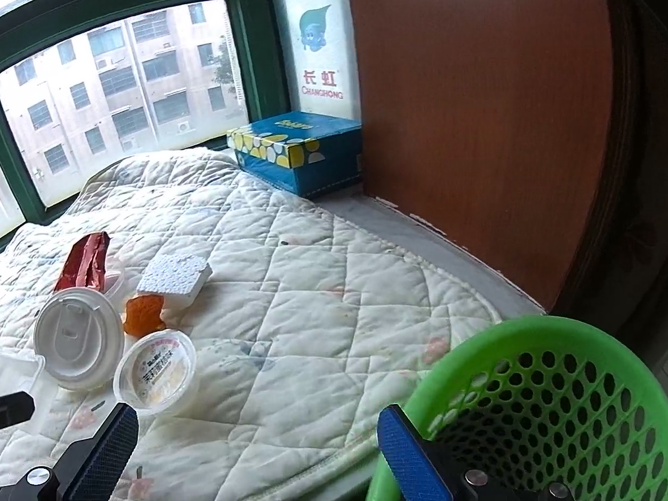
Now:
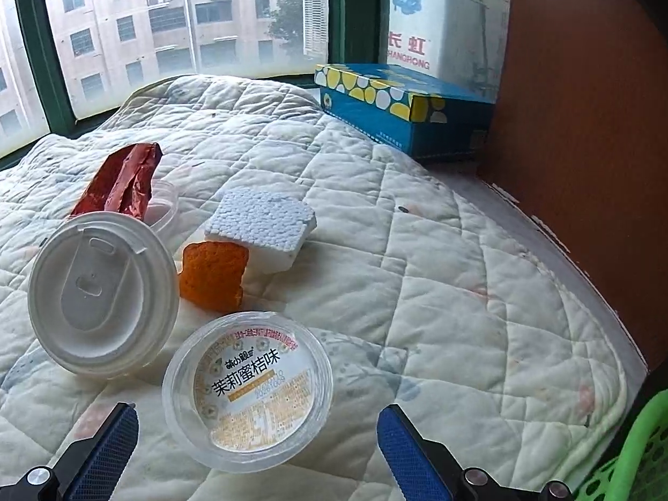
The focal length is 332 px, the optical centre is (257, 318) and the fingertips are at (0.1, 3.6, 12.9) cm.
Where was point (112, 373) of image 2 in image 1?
[89, 385]
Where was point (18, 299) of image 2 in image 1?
[25, 354]
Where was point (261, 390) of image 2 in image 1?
[166, 373]
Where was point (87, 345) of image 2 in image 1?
[73, 369]
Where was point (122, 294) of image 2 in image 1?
[89, 335]
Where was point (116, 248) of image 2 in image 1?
[82, 309]
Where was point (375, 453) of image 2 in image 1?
[246, 406]
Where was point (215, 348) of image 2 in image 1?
[141, 356]
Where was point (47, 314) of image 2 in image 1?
[48, 354]
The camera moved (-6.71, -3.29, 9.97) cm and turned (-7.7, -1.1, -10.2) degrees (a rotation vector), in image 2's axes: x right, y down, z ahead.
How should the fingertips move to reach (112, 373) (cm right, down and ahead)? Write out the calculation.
In image 1: (89, 385)
Lens distortion: significant, but it mostly cancels in the depth
Corrected for the turn = (89, 385) rotated by (7.7, 1.1, 10.2) degrees = (94, 310)
Disparity in y = 310 - 373 = -63 px
Pixels from centre = 310 - 318 = -8 px
Depth = (focal length * move down - pixels from centre * move ahead) / disparity = (332 * (-3.29) - (-8) * 9.97) / (-63) = (-1092.28 - (-79.76)) / (-63) = -1012.52 / (-63) = 16.1 cm
Right of the camera: about -7.6 cm
Down from the camera: about 2.9 cm
From the fingertips = (right, down, depth) - fingertips = (-7.6, 2.9, 16.1) - (0.1, 3.6, 12.9) = (-7.7, -0.7, 3.2) cm
Between the fingers? no
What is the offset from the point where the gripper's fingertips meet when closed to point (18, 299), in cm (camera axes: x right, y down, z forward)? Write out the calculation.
In image 1: (25, 354)
Lens distortion: too large to triangulate
Depth by eye: about 22.1 cm
Right of the camera: about -19.7 cm
Down from the camera: about -1.6 cm
From the fingertips = (right, down, depth) - fingertips = (-19.7, -1.6, 22.1) - (0.1, 3.6, 12.9) = (-19.8, -5.2, 9.2) cm
Between the fingers? no
